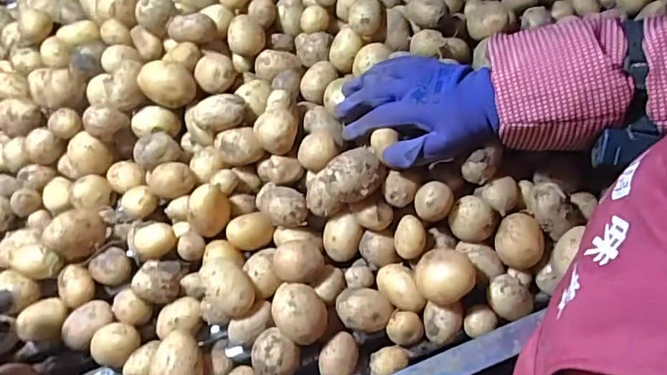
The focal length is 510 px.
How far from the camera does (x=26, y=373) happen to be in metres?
0.493

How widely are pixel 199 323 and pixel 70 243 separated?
0.155 m

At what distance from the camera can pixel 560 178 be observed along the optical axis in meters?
0.507

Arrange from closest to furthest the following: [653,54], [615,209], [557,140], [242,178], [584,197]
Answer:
[615,209], [653,54], [557,140], [584,197], [242,178]

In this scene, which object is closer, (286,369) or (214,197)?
(286,369)

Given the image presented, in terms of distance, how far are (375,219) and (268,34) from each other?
29.8cm

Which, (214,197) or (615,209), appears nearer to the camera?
(615,209)

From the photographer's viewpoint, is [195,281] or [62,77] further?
[62,77]

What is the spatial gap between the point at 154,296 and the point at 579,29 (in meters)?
0.460

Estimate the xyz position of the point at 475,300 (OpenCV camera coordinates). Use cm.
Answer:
(13.4, 10.7, 47.6)

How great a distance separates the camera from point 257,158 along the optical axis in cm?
55.6

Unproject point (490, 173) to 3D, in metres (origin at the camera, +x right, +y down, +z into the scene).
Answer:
(0.150, -0.013, 0.483)

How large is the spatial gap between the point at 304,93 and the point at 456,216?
0.233 m

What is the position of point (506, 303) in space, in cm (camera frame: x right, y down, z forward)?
(15.7, 10.5, 45.6)

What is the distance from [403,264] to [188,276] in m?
0.221

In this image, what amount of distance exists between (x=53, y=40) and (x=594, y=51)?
0.608 metres

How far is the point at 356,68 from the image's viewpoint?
0.577 meters

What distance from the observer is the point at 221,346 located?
0.517 m

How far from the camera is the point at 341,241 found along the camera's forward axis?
51.7cm

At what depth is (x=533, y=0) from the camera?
0.610 m

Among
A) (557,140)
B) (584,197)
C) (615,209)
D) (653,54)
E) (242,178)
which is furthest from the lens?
(242,178)

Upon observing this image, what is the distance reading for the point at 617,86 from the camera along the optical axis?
0.402 metres

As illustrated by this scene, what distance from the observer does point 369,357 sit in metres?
0.489
